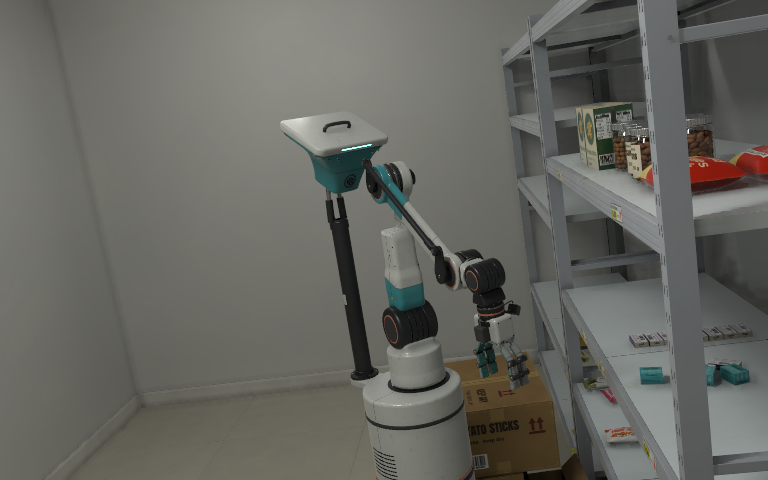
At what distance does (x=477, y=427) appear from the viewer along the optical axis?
2.42 m

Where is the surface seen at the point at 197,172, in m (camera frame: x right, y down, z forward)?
(-1.148, -0.416, 4.310)

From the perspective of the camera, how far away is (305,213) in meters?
4.29

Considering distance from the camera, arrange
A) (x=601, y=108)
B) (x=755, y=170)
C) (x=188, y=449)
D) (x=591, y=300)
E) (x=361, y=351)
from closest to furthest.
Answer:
(x=755, y=170) → (x=601, y=108) → (x=361, y=351) → (x=591, y=300) → (x=188, y=449)

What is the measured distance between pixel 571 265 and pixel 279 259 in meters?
2.21

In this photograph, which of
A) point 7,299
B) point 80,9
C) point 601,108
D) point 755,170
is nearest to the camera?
point 755,170

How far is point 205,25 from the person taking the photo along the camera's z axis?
413.4 cm

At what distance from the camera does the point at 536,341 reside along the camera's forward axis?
4.30m

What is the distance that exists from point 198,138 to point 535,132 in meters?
2.29

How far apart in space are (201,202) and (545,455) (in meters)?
2.73

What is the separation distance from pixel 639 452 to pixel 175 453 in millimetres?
2654

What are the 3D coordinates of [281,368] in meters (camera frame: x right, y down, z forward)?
(-0.659, 0.827, 4.504)

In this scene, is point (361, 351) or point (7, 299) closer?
point (361, 351)

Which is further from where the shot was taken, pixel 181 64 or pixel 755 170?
pixel 181 64

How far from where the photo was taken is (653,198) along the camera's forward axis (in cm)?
138.1

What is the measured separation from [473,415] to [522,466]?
257 mm

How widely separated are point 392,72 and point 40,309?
234.3cm

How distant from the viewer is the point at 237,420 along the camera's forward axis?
418.4cm

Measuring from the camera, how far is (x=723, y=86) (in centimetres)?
229.8

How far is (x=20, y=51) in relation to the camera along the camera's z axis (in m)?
3.88

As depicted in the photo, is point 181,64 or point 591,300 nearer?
point 591,300

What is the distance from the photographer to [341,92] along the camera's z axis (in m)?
4.13

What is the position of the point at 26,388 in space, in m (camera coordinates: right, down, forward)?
(-1.811, 0.752, 3.545)
